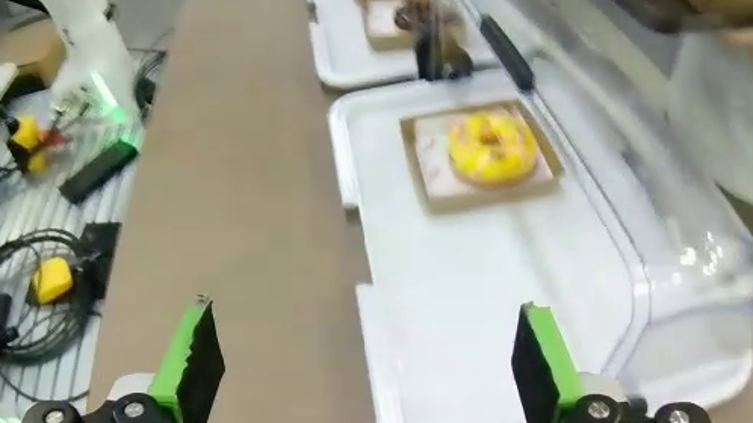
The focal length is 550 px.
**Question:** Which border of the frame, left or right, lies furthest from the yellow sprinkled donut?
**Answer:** Left.

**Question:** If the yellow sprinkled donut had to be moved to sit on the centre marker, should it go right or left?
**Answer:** Left.

